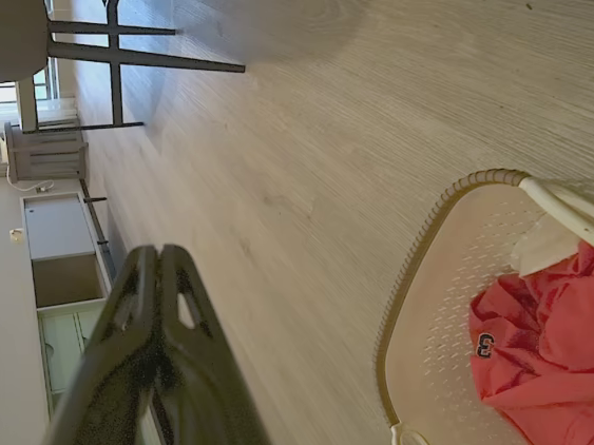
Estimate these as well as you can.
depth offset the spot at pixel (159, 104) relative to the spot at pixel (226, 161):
45 cm.
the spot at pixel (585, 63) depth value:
51 cm.
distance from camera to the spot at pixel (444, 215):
46 cm.
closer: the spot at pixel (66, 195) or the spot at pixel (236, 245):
The spot at pixel (236, 245).
